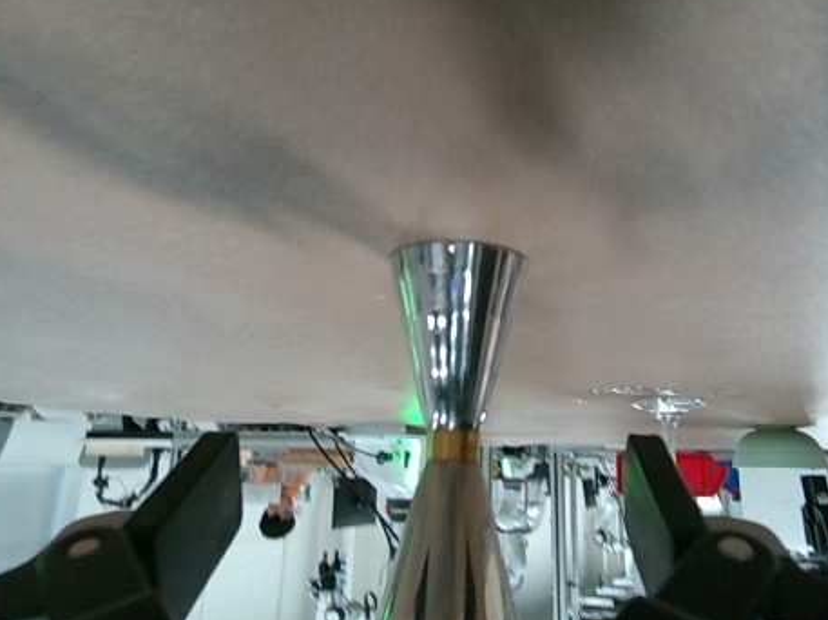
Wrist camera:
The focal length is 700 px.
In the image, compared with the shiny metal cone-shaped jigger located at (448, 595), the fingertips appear higher.
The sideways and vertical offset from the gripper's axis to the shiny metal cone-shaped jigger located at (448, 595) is 0 inches right and 1 inch down.
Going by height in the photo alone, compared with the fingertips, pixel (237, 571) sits lower.
